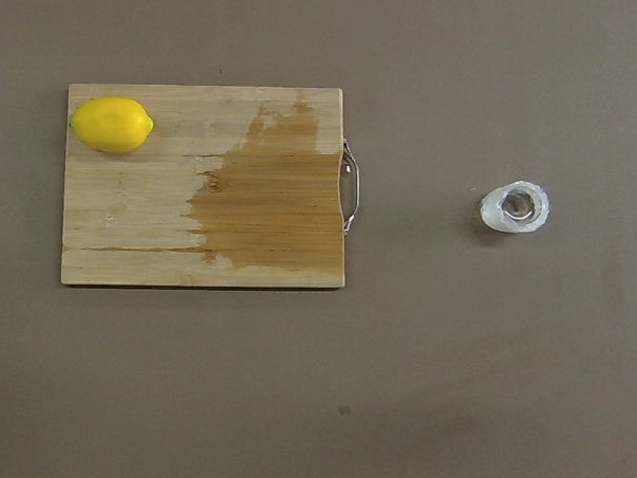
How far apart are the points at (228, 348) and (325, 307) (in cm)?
12.6
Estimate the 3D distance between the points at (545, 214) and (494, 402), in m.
0.229
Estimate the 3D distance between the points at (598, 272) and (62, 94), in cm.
68.9
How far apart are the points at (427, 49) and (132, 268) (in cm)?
46.1
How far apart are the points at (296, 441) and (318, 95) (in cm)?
41.3
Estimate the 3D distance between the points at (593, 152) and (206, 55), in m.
0.493
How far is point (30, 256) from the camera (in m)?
0.868
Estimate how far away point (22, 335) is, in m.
0.857
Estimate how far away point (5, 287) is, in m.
0.861
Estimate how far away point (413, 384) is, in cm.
85.7
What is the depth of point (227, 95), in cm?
88.6
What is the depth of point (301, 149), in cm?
87.7
